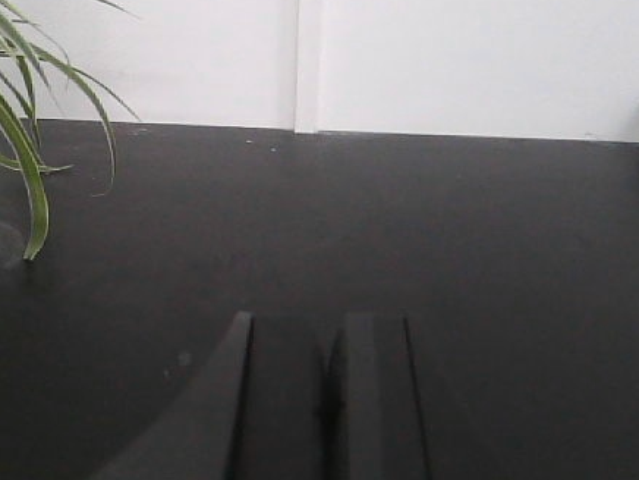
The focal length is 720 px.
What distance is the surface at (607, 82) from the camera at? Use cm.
87.5 centimeters
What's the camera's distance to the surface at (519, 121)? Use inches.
35.2 inches
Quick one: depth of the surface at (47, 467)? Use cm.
35.9 centimeters
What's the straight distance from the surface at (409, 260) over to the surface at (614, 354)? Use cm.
16.9 centimeters
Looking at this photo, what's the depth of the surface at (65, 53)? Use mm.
843 millimeters
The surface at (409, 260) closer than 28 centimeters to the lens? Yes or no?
No
